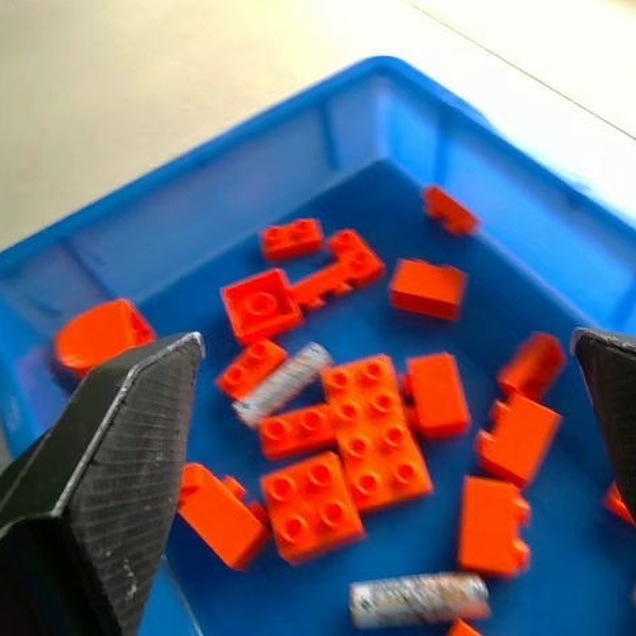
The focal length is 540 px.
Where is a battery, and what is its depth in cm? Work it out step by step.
Position in the image: (446, 595)
Edges: (350, 605), (488, 593)
Apparent size = sqrt((488 - 350)^2 + (605 - 593)^2) = 139 px
Physical size: about 4.7 cm
Depth = focal length * physical size / apparent size = 540 * 4.7 / 139 = 18.3 cm
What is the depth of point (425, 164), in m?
0.278
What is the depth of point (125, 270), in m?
0.265
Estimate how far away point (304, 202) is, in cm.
29.9
